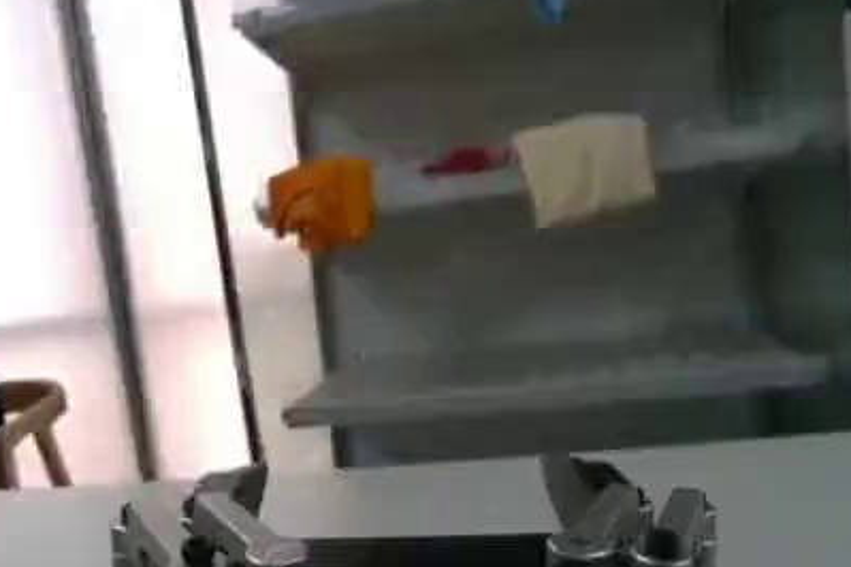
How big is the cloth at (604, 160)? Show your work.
Actual size ≈ 19.2 cm
Opposite edges: (527, 182), (649, 149)
Size in pixels = √((649 − 527)² + (182 − 149)²) = 126 px
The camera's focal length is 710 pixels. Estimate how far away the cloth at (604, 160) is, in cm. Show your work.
Distance from the camera = focal length × actual size / size in pixels = 710 × 19.2 / 126 = 108.2 cm
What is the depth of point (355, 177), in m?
1.203
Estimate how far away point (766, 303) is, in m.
1.378
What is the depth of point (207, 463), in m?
2.032
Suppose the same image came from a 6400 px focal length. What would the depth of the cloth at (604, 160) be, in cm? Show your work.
Distance from the camera = focal length × actual size / size in pixels = 6400 × 19.2 / 126 = 975.2 cm
